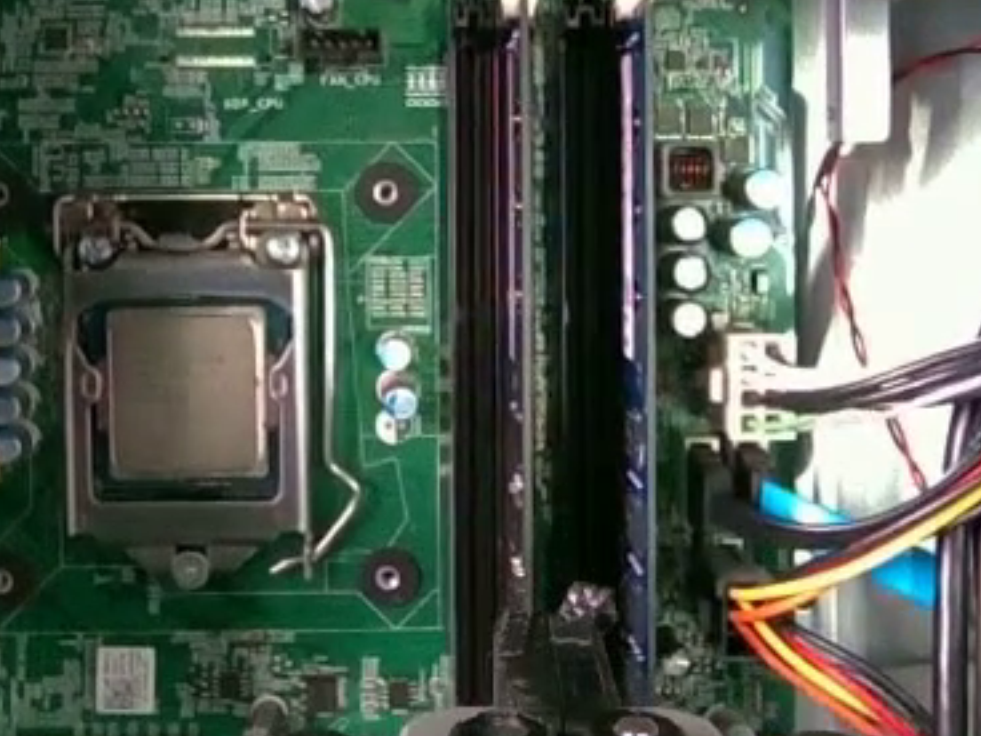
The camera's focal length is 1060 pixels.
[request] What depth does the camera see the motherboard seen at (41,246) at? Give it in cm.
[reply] 20.4 cm.
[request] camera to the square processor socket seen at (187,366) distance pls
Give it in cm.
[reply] About 20.0 cm.
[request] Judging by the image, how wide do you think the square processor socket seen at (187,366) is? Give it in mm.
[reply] Around 30 mm across.
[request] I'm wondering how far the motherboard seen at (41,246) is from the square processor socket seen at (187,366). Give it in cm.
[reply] Roughly 3.8 cm in a straight line.
